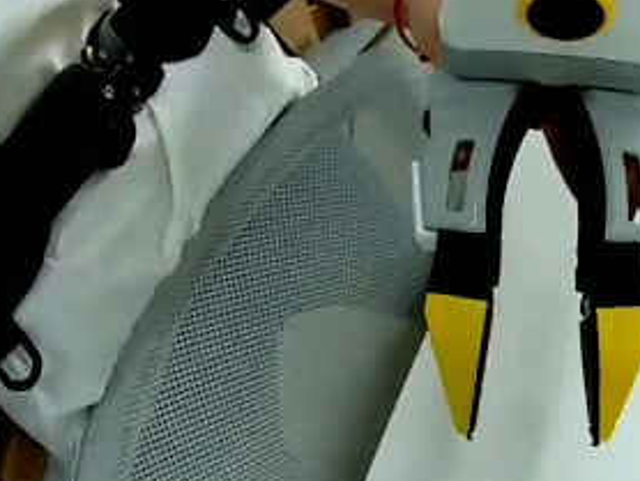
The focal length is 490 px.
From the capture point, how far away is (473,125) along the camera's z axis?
15.8cm

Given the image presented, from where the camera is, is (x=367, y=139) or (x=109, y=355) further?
(x=367, y=139)

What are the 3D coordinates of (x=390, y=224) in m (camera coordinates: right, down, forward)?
(0.054, -0.012, 0.370)

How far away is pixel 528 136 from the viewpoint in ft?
1.330

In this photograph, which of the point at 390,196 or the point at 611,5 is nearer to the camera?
the point at 611,5

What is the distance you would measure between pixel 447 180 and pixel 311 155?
0.190 meters

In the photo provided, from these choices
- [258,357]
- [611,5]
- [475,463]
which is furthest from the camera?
[258,357]

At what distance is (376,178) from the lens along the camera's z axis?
1.191 ft

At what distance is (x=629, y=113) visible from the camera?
13.9 cm

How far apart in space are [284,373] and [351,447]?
3.12 inches

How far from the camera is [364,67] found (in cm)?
34.0

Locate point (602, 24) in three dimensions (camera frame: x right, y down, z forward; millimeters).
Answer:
(71, -63, 109)

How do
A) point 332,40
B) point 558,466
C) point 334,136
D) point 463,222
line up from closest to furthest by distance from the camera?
point 463,222, point 558,466, point 334,136, point 332,40

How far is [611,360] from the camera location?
126 millimetres

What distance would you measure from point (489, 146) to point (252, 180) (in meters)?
0.194

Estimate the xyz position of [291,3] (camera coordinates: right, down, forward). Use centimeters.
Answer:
(-16.2, -80.6, 156.4)

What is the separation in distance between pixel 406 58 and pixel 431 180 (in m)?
0.227

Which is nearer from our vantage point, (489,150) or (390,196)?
(489,150)

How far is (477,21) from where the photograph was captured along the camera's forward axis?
12.7 centimetres

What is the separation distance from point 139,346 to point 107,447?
0.061 metres

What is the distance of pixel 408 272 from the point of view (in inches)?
14.88

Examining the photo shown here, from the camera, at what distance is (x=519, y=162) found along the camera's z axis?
0.392 m

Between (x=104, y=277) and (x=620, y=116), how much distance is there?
0.767ft
